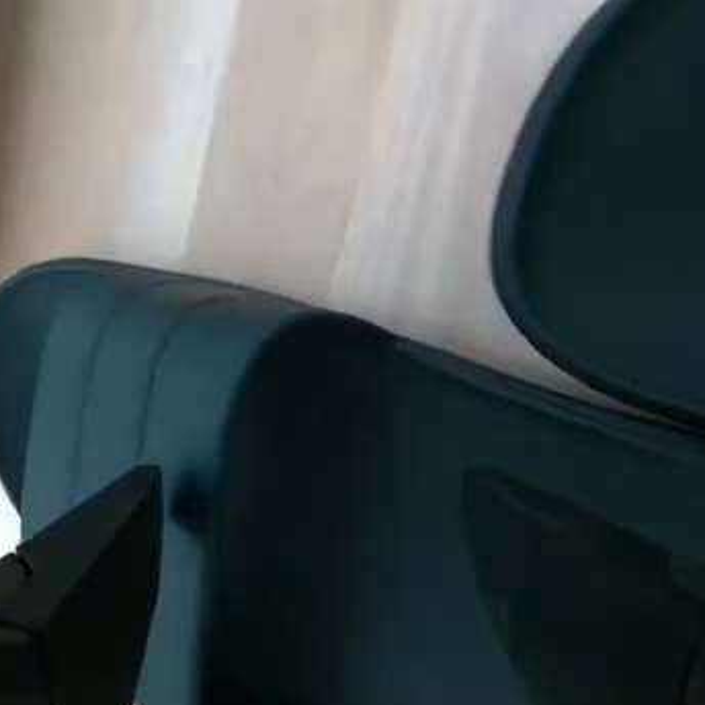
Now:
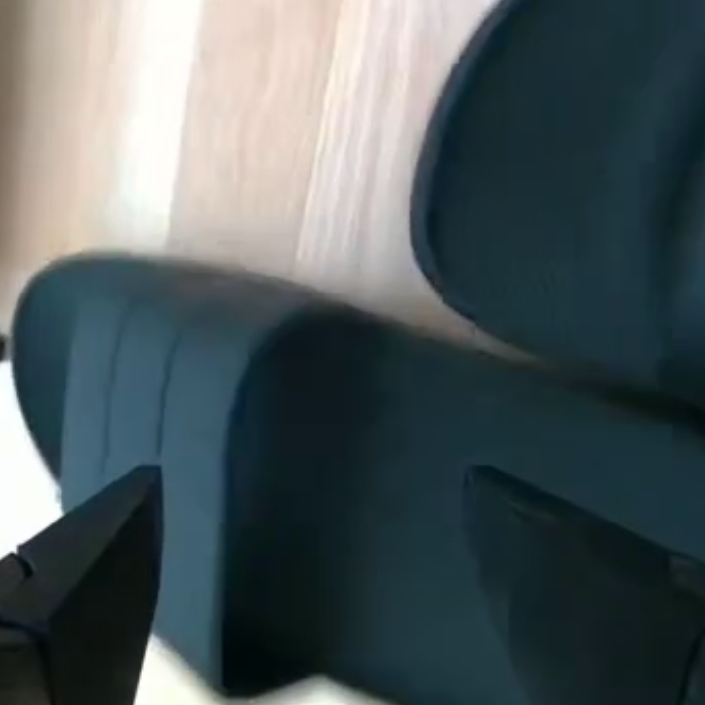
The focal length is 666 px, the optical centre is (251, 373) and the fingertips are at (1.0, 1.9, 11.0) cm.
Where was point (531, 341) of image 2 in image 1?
[623, 381]
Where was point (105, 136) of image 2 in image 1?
[120, 137]
